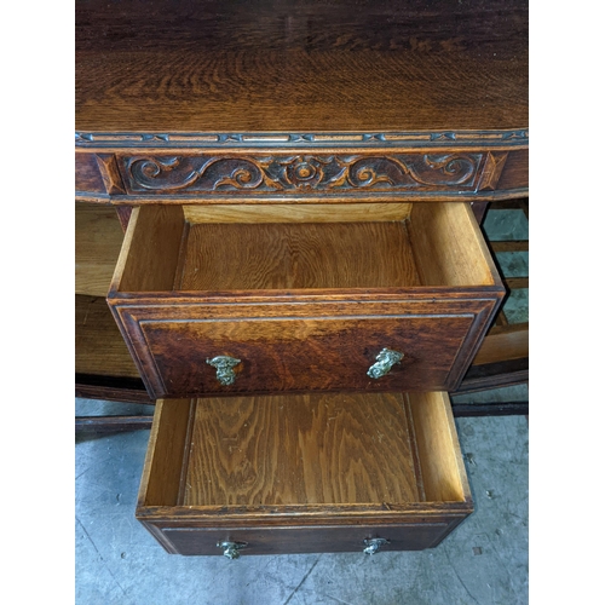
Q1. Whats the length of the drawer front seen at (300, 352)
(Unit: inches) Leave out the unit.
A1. 17.8

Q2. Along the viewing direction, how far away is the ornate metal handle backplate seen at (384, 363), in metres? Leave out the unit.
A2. 1.062

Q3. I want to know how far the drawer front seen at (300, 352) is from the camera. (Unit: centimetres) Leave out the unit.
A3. 106.0

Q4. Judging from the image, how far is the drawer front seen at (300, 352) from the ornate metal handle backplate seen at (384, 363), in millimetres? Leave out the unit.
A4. 115

